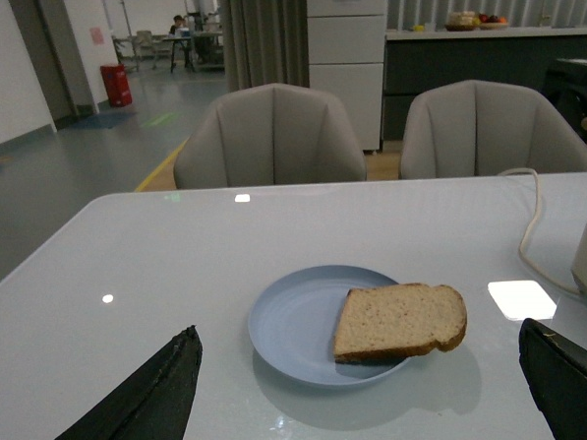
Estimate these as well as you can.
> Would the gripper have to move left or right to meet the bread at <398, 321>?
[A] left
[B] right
[B]
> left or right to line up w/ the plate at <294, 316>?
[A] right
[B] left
[B]
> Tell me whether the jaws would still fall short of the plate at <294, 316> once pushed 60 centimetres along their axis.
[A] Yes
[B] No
[B]
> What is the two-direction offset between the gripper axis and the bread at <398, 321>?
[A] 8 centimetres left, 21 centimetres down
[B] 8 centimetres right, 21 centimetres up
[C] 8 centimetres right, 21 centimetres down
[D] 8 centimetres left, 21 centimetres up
[C]
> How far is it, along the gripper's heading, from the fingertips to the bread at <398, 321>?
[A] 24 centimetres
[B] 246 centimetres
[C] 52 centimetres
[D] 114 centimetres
[A]
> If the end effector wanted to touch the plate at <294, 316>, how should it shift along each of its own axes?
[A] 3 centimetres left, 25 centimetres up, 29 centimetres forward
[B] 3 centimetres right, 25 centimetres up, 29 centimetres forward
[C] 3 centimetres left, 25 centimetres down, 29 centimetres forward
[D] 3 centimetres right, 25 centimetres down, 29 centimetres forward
[C]
